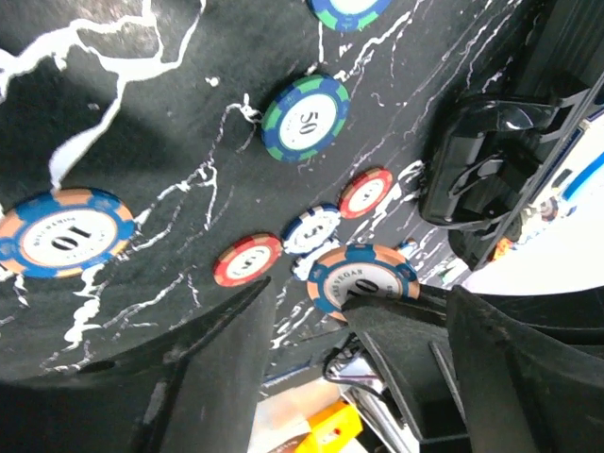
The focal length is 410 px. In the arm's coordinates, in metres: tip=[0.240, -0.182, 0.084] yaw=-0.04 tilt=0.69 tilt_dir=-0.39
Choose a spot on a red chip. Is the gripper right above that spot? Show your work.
Red chip: at (249, 257)
Going straight down, the gripper lands at: (357, 279)
Error right in the image: about -0.025 m
Error up in the image: about -0.062 m, after correcting for the viewing angle (in raw pixels, the point is above the landing spot)
Image right, in the arm's axes = (cos(yaw), sin(yaw)) = (cos(-0.04), sin(-0.04)) = (0.999, -0.040)
Image up, in the arm's axes = (-sin(yaw), cos(yaw)) = (0.040, 0.999)
Move = error right * image right + error up * image up = -0.025 * (0.999, -0.040) + (-0.062) * (0.040, 0.999) = (-0.027, -0.061) m
New position = tip + move = (0.240, -0.182) + (-0.027, -0.061) = (0.213, -0.243) m
Distance to move = sqrt((-0.027)^2 + (-0.061)^2) = 0.067 m
Lined up (within 0.02 m)? 0.067 >= 0.02, so no
